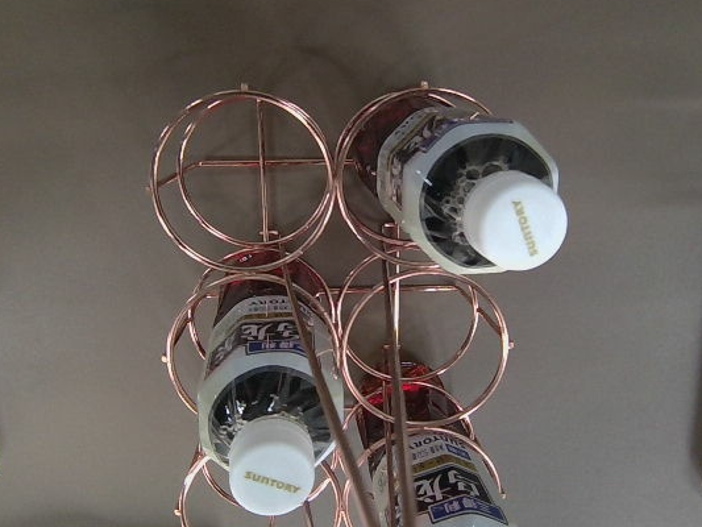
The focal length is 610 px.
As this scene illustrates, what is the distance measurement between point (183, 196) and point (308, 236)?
8.5 cm

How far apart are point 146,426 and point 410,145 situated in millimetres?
306

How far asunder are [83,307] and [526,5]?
13.85 inches

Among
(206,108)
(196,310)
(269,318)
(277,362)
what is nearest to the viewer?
(277,362)

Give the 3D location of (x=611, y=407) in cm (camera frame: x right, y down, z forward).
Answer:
(19.0, 10.5, 44.9)

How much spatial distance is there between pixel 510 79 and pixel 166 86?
21.9 centimetres

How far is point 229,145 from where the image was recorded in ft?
1.302

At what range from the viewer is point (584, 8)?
1.249 feet

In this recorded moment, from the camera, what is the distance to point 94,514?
46.0 cm

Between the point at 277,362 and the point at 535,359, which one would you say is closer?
the point at 277,362

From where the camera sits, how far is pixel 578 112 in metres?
0.396

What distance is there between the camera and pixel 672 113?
398mm

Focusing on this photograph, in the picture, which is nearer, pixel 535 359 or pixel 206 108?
pixel 206 108

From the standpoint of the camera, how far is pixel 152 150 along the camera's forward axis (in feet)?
1.302

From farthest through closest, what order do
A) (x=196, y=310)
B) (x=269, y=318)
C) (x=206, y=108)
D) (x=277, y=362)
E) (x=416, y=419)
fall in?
(x=196, y=310) > (x=206, y=108) > (x=416, y=419) > (x=269, y=318) > (x=277, y=362)

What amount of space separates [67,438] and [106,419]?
32 mm

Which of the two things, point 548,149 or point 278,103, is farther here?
point 548,149

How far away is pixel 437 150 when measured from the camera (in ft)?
0.741

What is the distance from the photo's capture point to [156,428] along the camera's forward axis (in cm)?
44.5

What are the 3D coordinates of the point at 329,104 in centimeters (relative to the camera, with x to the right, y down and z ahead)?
(-1.4, -10.2, 39.2)

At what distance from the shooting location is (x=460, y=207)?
0.703ft

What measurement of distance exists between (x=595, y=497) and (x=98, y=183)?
0.425 m

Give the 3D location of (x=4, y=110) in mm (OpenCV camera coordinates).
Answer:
(-221, -98, 389)
